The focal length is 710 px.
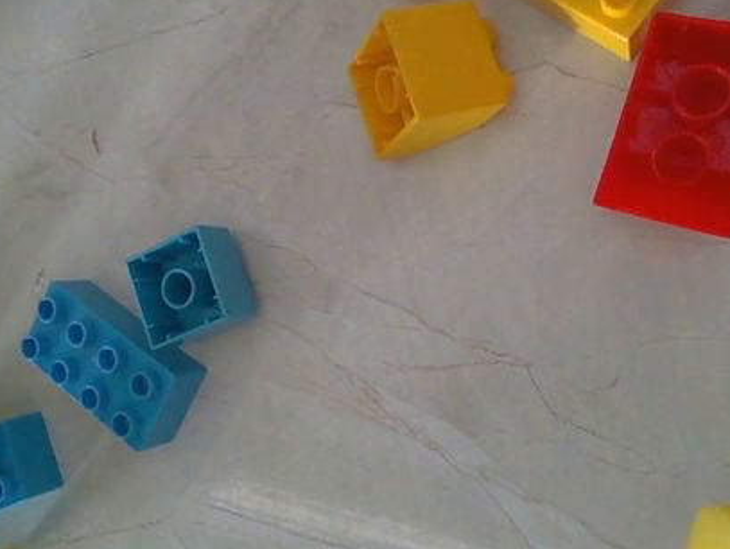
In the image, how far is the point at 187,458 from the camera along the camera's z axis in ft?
0.814

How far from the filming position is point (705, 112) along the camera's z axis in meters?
0.171

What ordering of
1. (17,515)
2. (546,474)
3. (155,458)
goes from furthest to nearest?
(17,515), (155,458), (546,474)

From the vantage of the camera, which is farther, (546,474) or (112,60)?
(112,60)

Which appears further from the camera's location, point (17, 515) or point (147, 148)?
point (17, 515)

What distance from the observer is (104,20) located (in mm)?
261

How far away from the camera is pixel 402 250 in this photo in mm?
219

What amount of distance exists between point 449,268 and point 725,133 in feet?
0.263

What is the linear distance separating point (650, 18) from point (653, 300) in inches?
2.85

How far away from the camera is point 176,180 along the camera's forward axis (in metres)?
0.250

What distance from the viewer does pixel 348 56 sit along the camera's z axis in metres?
0.225

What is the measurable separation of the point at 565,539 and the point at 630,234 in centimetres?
8.7

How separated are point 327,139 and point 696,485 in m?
0.146

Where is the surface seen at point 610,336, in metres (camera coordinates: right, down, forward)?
(0.067, 0.017, 0.197)

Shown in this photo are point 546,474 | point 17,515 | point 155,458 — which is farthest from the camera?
point 17,515

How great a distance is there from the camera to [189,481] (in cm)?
24.8

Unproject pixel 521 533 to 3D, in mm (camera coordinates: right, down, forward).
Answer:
(45, 75, 206)

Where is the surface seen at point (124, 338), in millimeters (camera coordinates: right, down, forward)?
(-82, 22, 235)

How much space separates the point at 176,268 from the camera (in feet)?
0.744

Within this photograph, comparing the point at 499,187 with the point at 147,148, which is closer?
the point at 499,187

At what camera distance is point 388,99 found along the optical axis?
20.6 centimetres

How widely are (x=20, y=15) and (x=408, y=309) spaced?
201 millimetres

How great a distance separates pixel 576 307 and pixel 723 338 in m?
0.037
